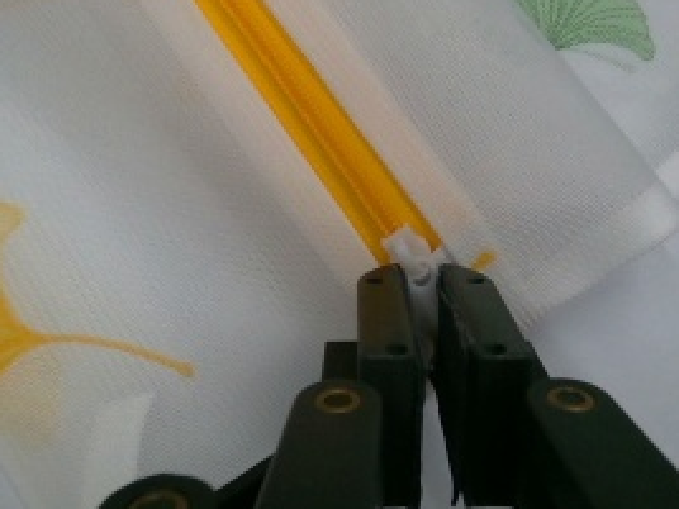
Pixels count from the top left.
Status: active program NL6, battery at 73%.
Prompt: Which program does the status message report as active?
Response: The active program is NL6.

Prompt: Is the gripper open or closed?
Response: Nearly closed.

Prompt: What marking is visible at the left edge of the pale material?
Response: A yellow, leaf-like shape with a thin curved stem is printed there.

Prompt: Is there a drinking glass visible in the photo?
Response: No, there is not.

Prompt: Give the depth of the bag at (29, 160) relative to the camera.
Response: 12.5 cm

